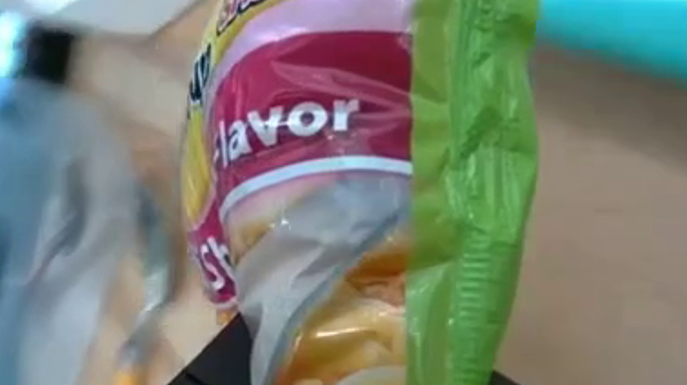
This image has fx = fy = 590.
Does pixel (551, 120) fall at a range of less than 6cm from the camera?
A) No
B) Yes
A)
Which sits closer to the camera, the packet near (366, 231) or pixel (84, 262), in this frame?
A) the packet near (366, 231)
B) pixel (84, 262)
A)
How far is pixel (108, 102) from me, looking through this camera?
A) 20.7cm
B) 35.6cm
B)
